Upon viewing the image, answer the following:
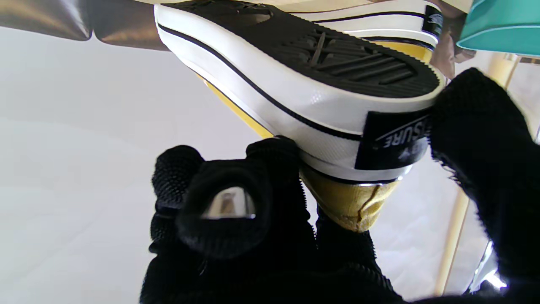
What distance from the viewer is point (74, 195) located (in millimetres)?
314

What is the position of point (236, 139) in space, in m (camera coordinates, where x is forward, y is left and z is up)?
(0.398, 0.068, 0.017)

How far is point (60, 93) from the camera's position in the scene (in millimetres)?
284

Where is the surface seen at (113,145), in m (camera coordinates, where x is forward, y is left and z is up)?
(0.323, 0.229, 0.006)

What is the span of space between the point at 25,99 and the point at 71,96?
44 mm

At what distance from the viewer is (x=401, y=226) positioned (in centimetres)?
70.4

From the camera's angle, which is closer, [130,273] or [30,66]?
[30,66]

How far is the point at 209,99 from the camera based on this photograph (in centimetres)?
36.9

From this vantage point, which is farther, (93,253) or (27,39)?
(93,253)

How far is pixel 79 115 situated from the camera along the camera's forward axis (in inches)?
11.75

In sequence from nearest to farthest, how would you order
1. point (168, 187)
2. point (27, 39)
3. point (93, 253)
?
point (168, 187)
point (27, 39)
point (93, 253)

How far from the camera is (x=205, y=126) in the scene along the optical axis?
37.5cm

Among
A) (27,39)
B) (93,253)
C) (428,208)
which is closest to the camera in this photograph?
(27,39)

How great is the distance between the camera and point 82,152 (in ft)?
1.012

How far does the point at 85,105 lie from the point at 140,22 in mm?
130

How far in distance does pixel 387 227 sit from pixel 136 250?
2.073 ft

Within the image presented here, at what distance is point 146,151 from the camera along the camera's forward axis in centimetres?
34.5

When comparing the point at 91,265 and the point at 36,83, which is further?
the point at 91,265

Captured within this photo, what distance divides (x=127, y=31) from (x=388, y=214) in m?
0.707

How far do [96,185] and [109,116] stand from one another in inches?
3.93

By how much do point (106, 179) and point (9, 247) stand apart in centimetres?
14.0

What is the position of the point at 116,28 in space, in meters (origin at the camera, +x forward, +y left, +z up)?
(0.290, 0.202, 0.155)

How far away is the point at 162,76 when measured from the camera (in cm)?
33.1
